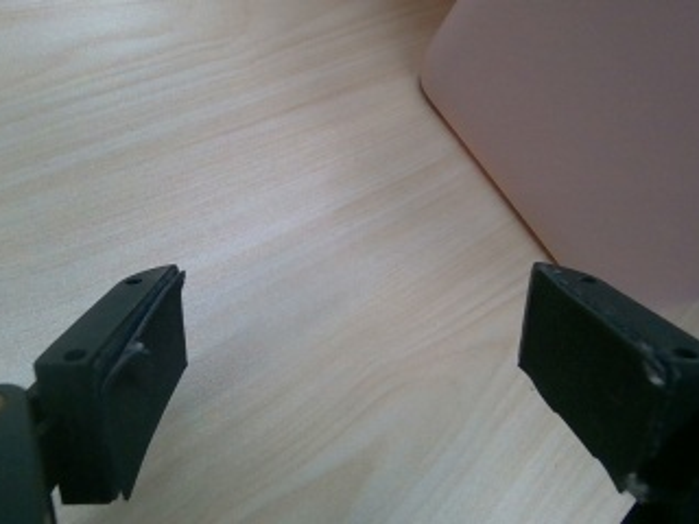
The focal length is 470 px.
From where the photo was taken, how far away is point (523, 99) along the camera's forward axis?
0.604ft

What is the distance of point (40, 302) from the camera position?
0.396 ft

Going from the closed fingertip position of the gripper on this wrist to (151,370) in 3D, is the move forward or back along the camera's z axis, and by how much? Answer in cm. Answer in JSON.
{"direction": "back", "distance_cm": 3.7}

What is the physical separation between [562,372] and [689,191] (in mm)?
105

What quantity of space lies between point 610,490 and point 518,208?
0.109 meters

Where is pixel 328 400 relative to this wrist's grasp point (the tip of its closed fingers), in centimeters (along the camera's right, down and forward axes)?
(-0.7, 3.5, 3.0)

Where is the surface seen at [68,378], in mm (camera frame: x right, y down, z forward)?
(-37, 15, 59)

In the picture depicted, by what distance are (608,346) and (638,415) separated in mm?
11

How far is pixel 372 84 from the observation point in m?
0.206

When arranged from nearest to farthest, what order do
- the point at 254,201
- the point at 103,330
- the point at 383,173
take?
the point at 103,330 → the point at 254,201 → the point at 383,173

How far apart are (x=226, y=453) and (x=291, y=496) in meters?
0.022

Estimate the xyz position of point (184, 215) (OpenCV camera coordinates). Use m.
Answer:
(-0.053, -0.015, 0.147)

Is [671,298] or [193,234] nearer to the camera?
[193,234]

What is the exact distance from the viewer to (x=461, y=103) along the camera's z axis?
0.204 m

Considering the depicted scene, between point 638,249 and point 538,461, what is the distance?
8.3cm

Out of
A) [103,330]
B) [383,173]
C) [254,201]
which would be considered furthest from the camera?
[383,173]

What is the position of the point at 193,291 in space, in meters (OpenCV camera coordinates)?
(-0.047, 0.009, 0.139)

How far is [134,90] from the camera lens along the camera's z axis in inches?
6.19

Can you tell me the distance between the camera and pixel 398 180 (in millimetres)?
189

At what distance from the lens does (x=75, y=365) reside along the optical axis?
0.059 meters

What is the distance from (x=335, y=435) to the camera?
0.140 meters

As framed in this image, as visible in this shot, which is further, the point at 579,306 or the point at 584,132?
the point at 584,132

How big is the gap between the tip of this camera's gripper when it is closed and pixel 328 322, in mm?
43

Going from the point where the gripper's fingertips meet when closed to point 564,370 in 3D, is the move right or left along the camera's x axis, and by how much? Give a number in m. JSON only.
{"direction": "right", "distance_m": 0.039}

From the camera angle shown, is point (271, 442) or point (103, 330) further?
point (271, 442)

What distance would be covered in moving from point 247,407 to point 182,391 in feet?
0.062

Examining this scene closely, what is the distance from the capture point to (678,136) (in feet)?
0.506
